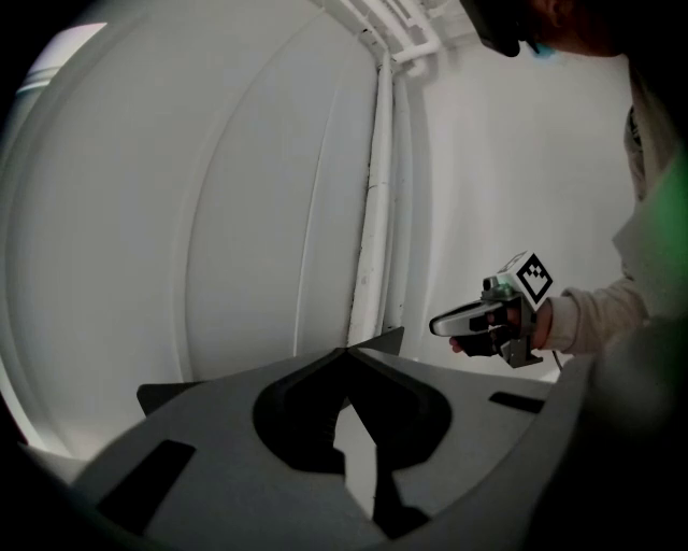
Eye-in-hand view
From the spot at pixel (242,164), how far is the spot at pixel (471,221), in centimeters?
95.5 cm
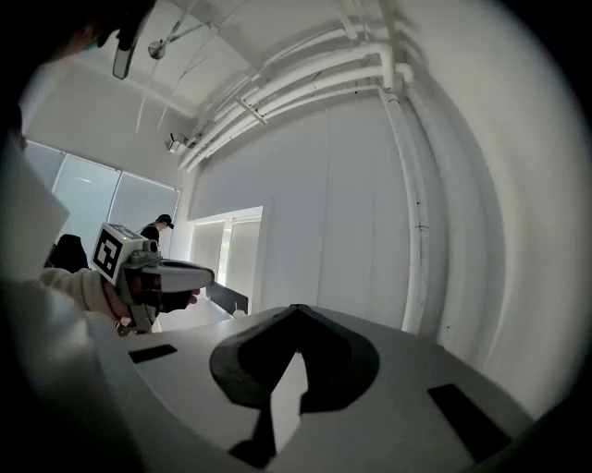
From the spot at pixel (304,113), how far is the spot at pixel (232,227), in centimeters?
150.0 cm
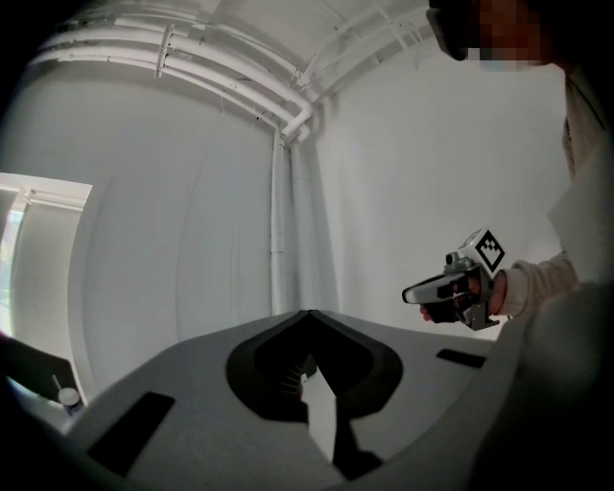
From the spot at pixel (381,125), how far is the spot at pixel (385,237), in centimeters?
93.4 cm
